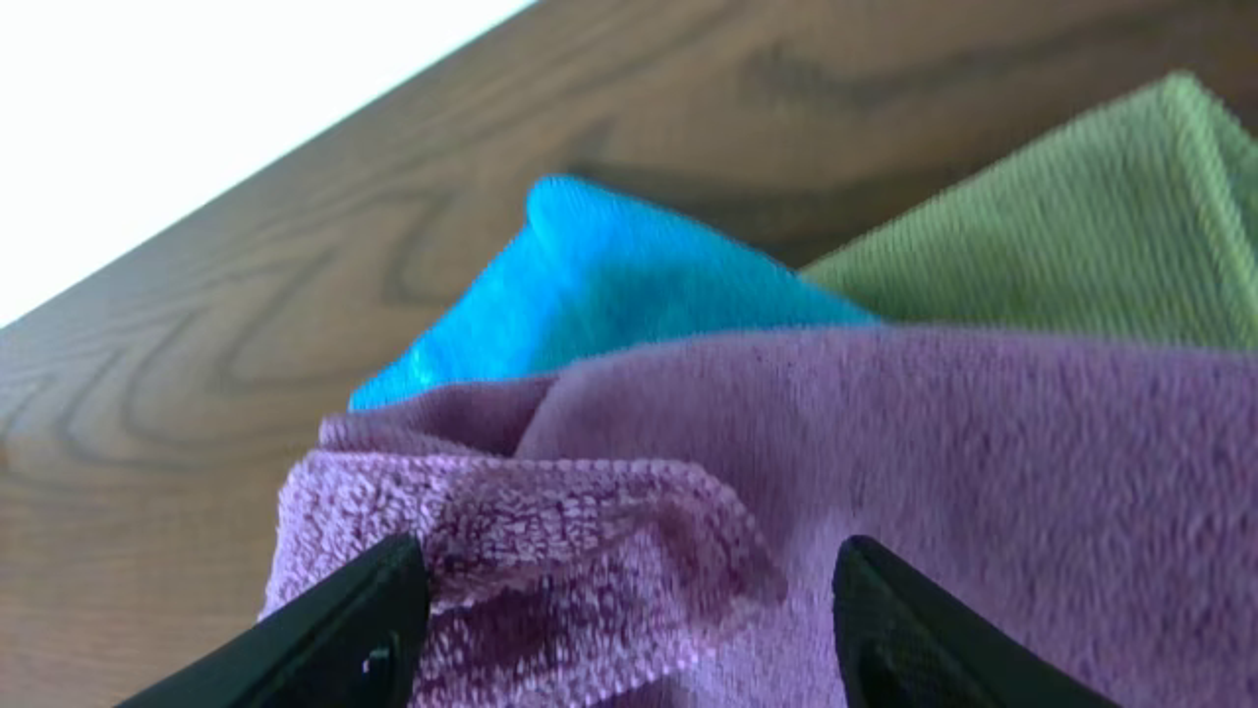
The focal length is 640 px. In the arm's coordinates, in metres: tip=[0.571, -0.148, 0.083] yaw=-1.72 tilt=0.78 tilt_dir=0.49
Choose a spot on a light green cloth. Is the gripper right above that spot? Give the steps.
Light green cloth: at (1089, 242)
Spot straight below the gripper: (646, 578)
Offset right in the picture ≈ 0.069 m
Offset up in the picture ≈ 0.061 m
Picture right, in the arm's axes = (cos(yaw), sin(yaw)) = (cos(-1.72), sin(-1.72)) = (-0.149, -0.989)
Picture up, in the arm's axes = (-sin(yaw), cos(yaw)) = (0.989, -0.149)
Move = offset right * picture right + offset up * picture up = 0.069 * (-0.149, -0.989) + 0.061 * (0.989, -0.149) = (0.050, -0.077) m
New position = tip + move = (0.571, -0.148) + (0.050, -0.077) = (0.621, -0.225) m
Length of the move = sqrt(0.050^2 + (-0.077)^2) = 0.092 m
Lined up (within 0.02 m)? 0.092 >= 0.02, so no
